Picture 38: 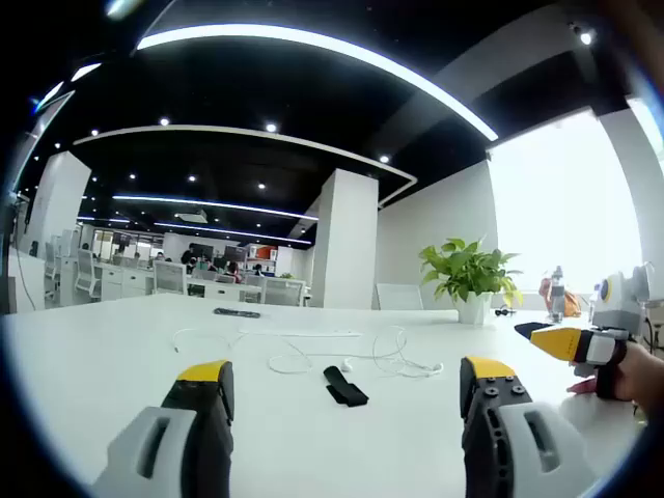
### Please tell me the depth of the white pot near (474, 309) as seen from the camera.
About 0.71m.

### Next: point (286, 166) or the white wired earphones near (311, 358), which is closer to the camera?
The white wired earphones near (311, 358).

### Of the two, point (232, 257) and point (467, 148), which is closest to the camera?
Point (467, 148).

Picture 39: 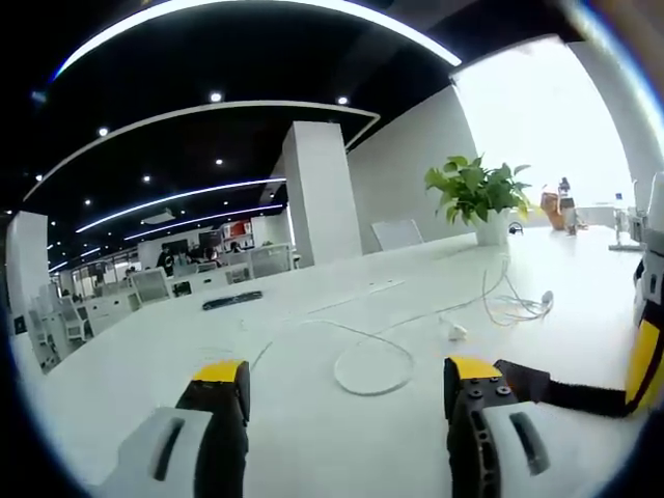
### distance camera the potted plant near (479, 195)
About 0.61m.

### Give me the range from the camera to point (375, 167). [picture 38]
About 3.22m.

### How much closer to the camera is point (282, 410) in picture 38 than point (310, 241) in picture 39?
2.59m.

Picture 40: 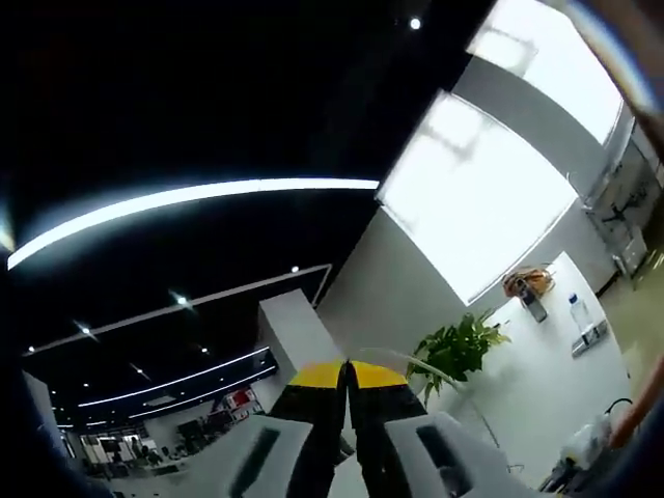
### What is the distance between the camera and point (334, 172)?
About 2.16m.

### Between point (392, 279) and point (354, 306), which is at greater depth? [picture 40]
Point (354, 306).

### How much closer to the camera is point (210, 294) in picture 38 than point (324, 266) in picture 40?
1.40m.

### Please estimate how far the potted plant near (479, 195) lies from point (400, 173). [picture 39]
About 2.51m.

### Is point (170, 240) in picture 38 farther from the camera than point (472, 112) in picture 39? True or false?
True.

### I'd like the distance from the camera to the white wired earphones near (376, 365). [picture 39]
About 0.16m.

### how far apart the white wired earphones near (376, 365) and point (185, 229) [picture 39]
About 5.83m.

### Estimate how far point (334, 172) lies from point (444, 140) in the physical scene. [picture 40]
About 1.26m.

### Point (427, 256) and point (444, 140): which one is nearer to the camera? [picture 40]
Point (444, 140).

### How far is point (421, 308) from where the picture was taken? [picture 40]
About 2.58m.

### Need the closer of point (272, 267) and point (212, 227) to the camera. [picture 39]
Point (272, 267).

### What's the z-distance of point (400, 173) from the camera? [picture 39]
About 2.86m.

